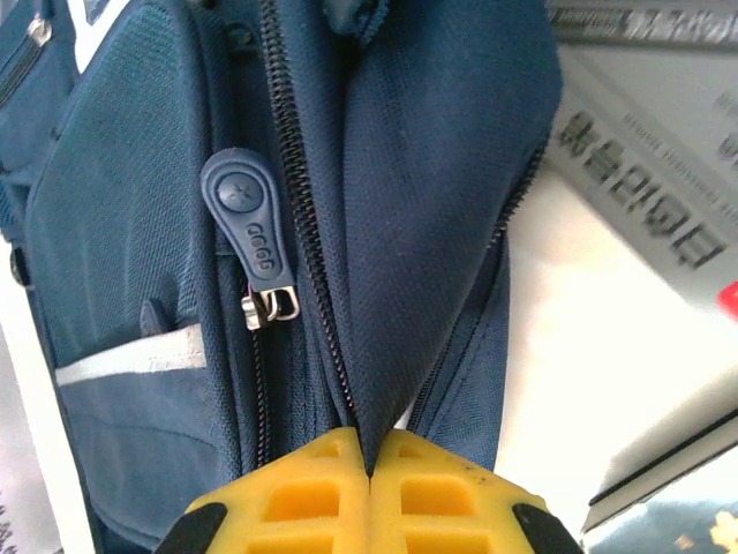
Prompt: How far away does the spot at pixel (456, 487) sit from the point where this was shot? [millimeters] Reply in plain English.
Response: The spot at pixel (456, 487) lies at roughly 70 mm from the camera.

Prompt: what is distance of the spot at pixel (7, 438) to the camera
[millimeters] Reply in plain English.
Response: The camera is separated from the spot at pixel (7, 438) by 578 mm.

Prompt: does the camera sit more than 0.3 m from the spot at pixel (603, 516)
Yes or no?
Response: no

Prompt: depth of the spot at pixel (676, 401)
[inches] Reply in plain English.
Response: The spot at pixel (676, 401) appears at a camera distance of 5.4 in.

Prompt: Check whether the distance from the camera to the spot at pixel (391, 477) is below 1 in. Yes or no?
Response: no

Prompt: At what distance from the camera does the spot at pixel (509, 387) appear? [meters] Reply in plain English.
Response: The z-distance from the camera to the spot at pixel (509, 387) is 0.170 m.

